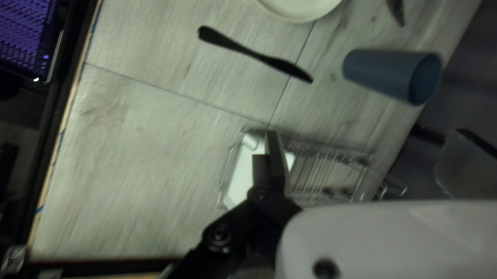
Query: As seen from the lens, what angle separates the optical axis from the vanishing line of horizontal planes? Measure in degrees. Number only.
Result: 52
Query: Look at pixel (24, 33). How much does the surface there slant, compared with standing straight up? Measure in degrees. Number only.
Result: 61
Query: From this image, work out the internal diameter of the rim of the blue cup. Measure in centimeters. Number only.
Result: 8
